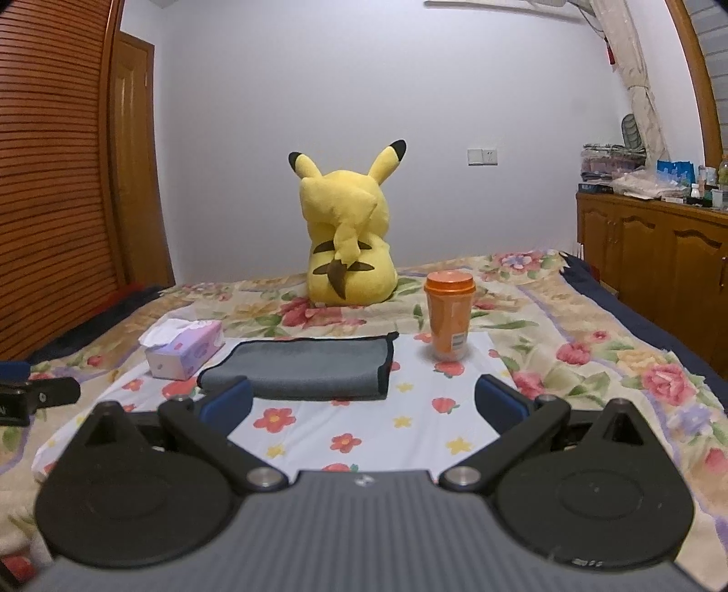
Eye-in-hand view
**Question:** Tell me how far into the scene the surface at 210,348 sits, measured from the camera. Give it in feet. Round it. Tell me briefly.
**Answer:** About 2 ft.

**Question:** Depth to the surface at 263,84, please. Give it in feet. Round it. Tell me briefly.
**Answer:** Around 5 ft.

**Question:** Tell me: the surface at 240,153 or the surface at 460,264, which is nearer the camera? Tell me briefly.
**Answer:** Going with the surface at 460,264.

